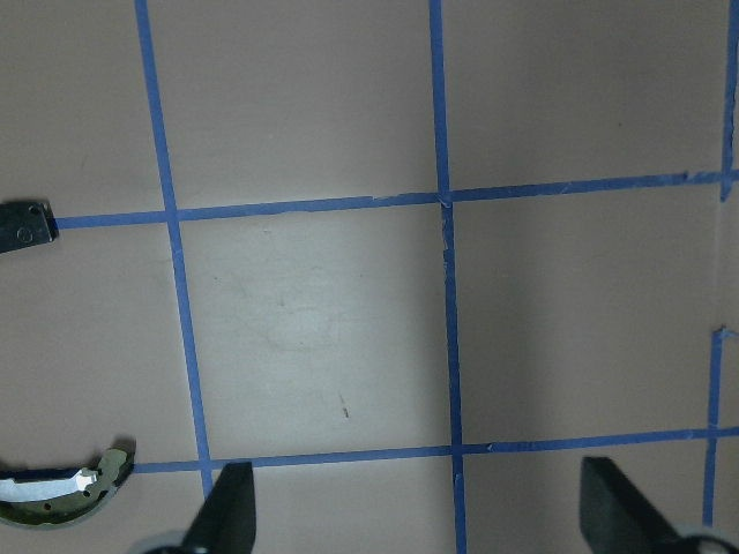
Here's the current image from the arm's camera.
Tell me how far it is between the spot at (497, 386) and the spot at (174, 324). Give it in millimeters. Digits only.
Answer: 301
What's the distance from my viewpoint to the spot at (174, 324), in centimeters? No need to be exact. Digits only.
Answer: 49
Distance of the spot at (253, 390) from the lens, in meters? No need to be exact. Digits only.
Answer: 0.50
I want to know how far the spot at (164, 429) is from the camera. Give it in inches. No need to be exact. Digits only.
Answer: 20
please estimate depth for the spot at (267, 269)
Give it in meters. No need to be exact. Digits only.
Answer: 0.48
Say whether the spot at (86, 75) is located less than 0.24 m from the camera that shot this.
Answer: no
